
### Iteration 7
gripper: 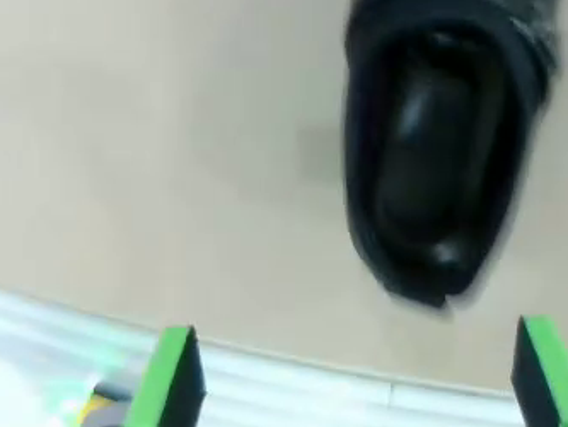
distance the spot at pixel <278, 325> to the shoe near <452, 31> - 219 mm
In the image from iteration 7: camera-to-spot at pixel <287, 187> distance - 320 mm
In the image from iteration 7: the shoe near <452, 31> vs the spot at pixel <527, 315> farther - the spot at pixel <527, 315>

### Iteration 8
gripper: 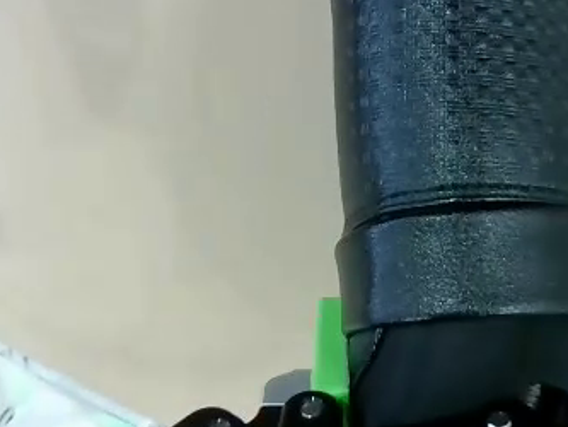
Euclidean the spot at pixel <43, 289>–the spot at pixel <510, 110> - 371 mm
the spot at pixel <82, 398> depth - 690 mm
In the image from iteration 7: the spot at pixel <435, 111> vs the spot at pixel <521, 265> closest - the spot at pixel <435, 111>
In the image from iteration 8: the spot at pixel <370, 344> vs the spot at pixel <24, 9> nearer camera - the spot at pixel <370, 344>
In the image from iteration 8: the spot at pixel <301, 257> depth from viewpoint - 299 mm
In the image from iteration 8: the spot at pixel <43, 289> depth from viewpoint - 408 mm
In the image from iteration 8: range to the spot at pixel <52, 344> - 431 mm
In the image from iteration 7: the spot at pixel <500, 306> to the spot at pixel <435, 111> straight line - 163 mm
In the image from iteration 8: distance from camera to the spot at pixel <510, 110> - 113 mm
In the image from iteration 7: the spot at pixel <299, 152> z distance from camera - 311 mm
